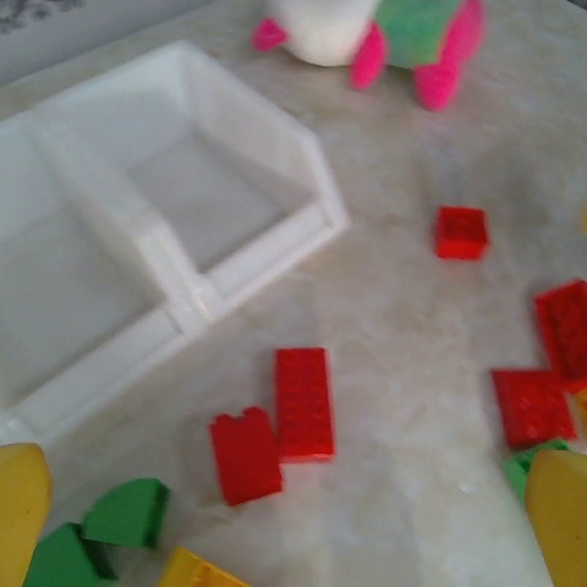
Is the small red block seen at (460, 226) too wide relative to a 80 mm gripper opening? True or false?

false

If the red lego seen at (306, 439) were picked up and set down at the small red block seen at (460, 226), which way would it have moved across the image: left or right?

right

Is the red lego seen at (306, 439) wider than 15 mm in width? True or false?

true

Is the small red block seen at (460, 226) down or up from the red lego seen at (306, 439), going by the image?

up

